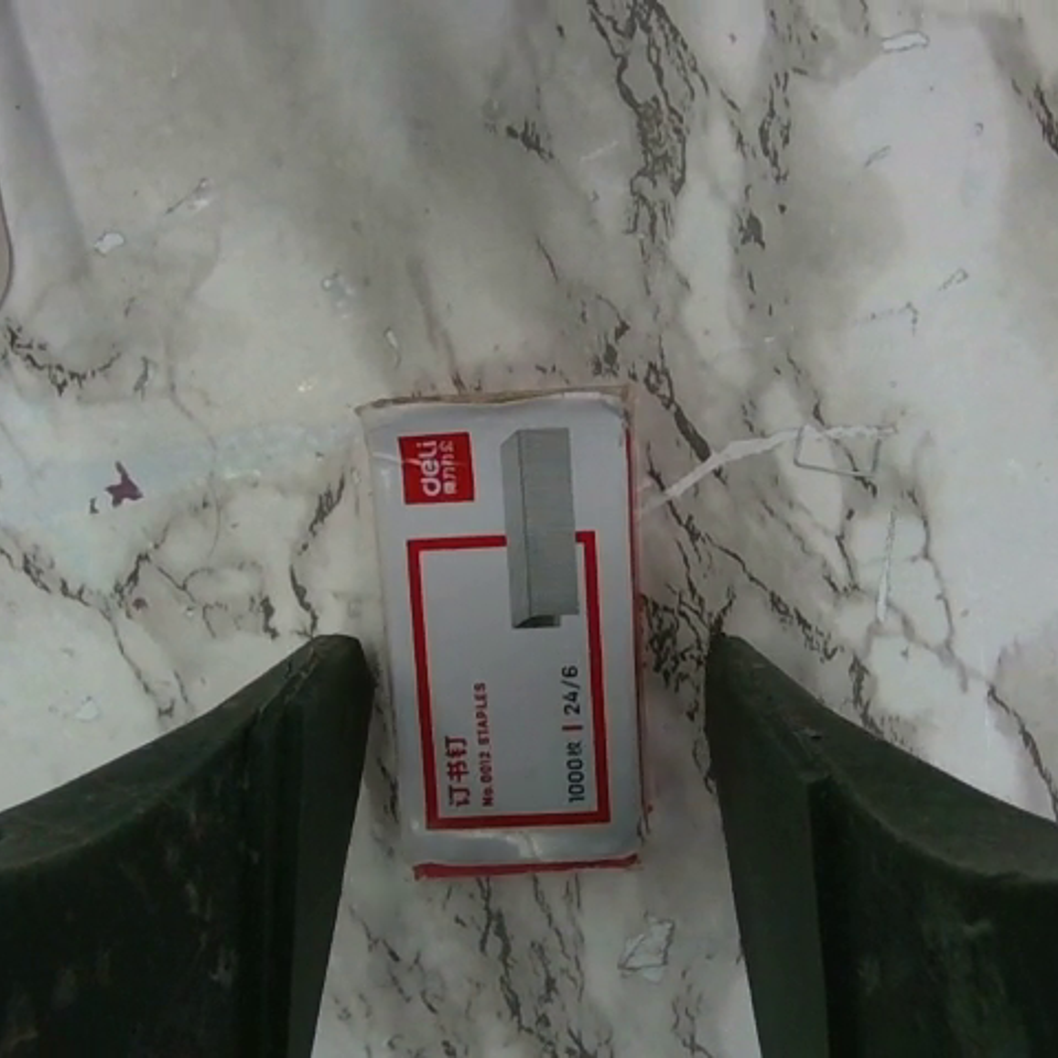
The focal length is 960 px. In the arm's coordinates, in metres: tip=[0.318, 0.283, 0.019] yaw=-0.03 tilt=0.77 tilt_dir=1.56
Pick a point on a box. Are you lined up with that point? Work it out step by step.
Box: pixel (503, 508)
Spot straight below the gripper: (531, 656)
Error right in the picture ~ -0.003 m
Error up in the picture ~ 0.024 m
Picture right, in the arm's axes = (cos(yaw), sin(yaw)) = (cos(-0.03), sin(-0.03)) = (1.000, -0.030)
Picture up, in the arm's axes = (-sin(yaw), cos(yaw)) = (0.030, 1.000)
Move = error right * picture right + error up * picture up = -0.003 * (1.000, -0.030) + 0.024 * (0.030, 1.000) = (-0.002, 0.024) m
Goal = tip + move = (0.318, 0.283) + (-0.002, 0.024) = (0.316, 0.307) m
Distance to move = sqrt((-0.002)**2 + 0.024**2) = 0.024 m
Lined up (within 0.02 m)? 0.024 >= 0.02, so no
